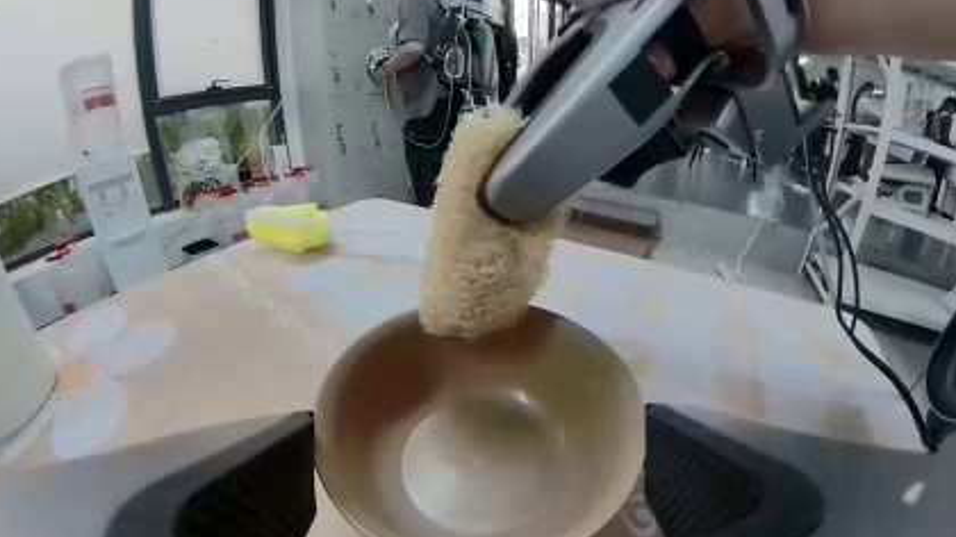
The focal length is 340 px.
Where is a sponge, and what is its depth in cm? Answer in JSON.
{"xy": [485, 230], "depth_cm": 13.2}
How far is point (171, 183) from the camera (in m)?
1.782
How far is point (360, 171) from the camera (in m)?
2.264
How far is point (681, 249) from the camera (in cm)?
219.5
